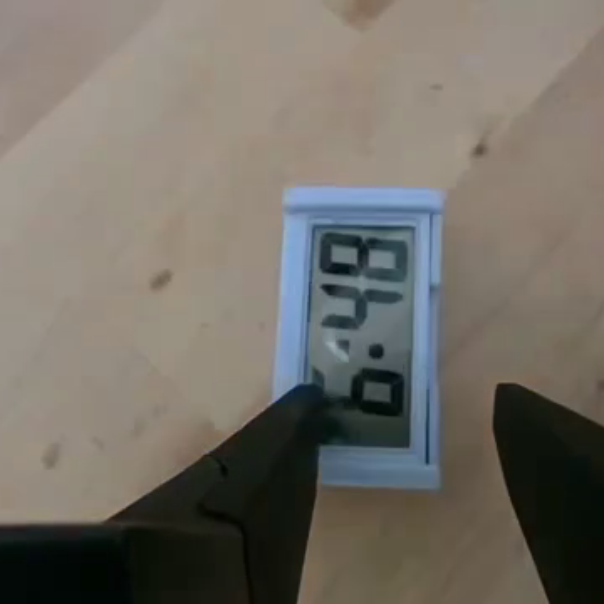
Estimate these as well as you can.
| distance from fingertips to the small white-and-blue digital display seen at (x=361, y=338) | 0.016 metres |
